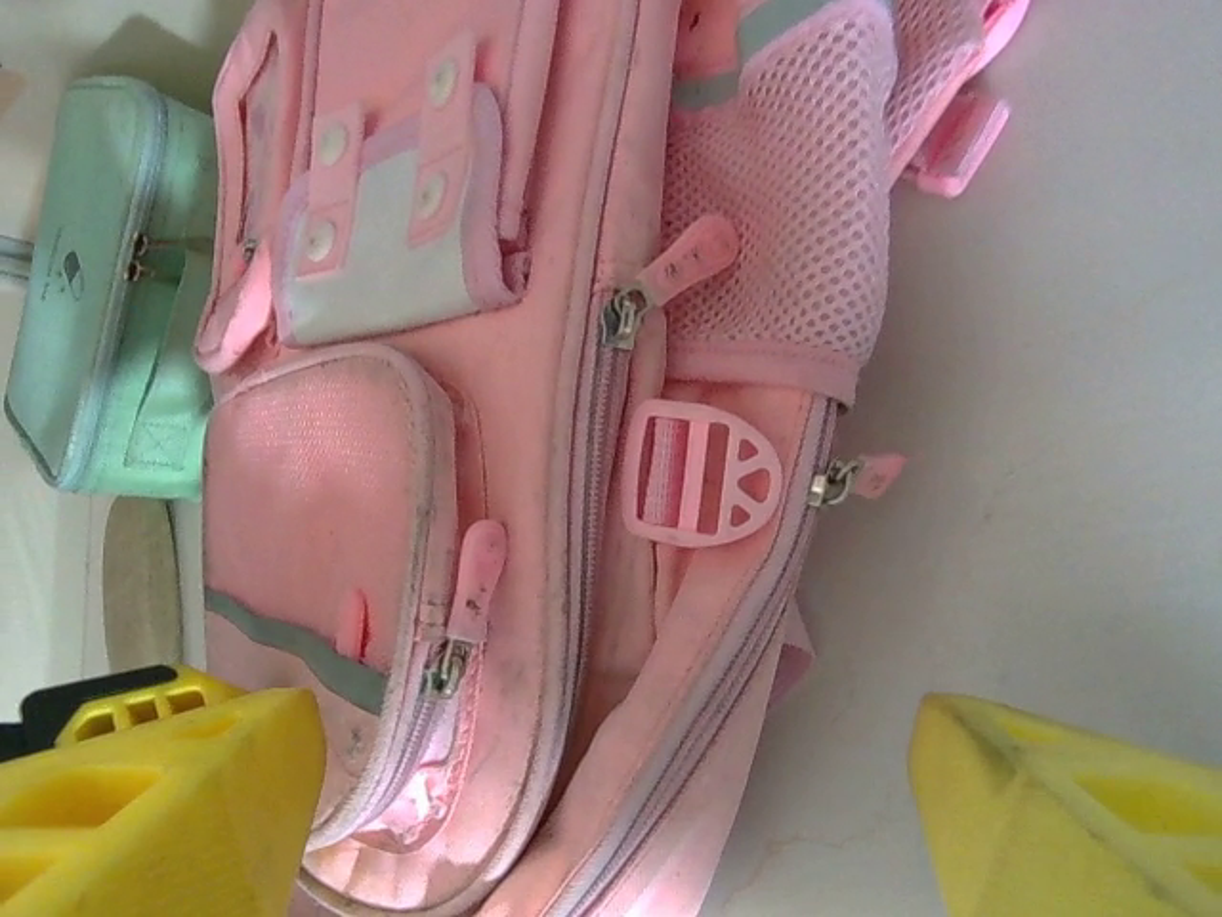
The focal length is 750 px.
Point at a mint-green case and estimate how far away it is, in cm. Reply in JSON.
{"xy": [107, 400], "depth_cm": 43.6}
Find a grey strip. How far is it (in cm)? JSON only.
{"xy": [350, 679], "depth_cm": 19.4}
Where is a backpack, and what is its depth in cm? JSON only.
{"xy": [541, 319], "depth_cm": 18.1}
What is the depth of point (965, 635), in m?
0.19
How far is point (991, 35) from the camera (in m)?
0.19
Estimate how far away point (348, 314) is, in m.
0.23
